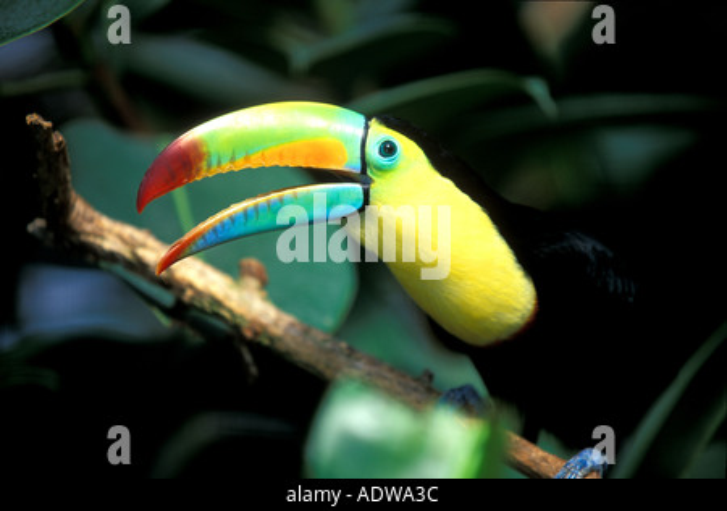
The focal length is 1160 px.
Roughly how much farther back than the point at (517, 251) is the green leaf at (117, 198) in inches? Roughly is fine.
4
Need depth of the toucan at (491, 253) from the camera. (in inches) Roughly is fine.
25
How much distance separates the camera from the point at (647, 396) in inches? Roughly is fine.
28
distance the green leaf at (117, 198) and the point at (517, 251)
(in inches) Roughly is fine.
11
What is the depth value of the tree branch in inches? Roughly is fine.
27
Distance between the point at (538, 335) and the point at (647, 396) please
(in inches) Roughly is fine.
4
